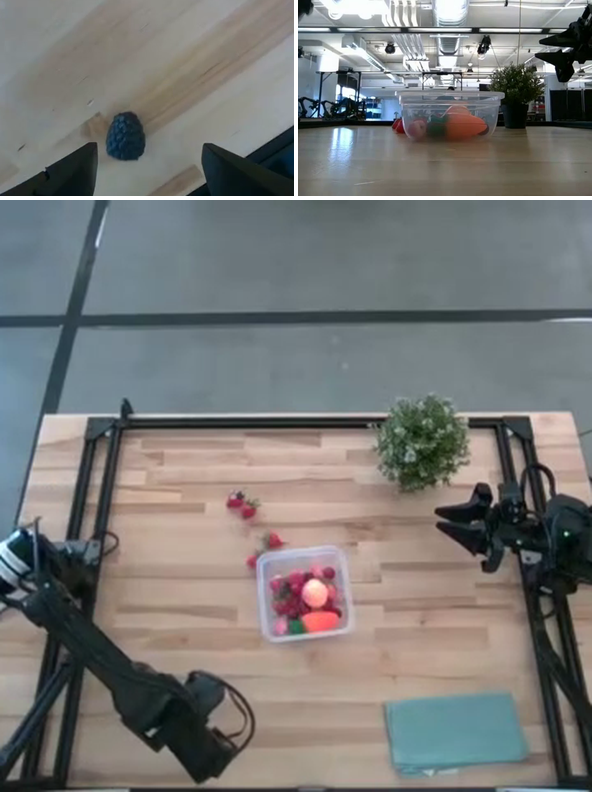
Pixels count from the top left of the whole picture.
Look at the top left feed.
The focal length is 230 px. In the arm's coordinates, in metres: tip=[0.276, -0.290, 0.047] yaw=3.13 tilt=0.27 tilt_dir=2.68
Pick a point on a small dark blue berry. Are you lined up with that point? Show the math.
Small dark blue berry: pixel (125, 135)
Going straight down, the gripper lands at: (141, 134)
Offset right in the image ~ -0.008 m
Offset up in the image ~ 0.001 m
Image right, in the arm's axes = (cos(yaw), sin(yaw)) = (cos(3.13), sin(3.13)) = (-1.000, 0.012)
Image up, in the arm's axes = (-sin(yaw), cos(yaw)) = (-0.012, -1.000)
Move = offset right * image right + offset up * image up = -0.008 * (-1.000, 0.012) + 0.001 * (-0.012, -1.000) = (0.008, -0.001) m
New position = tip + move = (0.276, -0.290) + (0.008, -0.001) = (0.284, -0.291) m
Distance to move = sqrt(0.008**2 + (-0.001)**2) = 0.008 m
Lined up (within 0.02 m)? 0.008 < 0.02, so yes
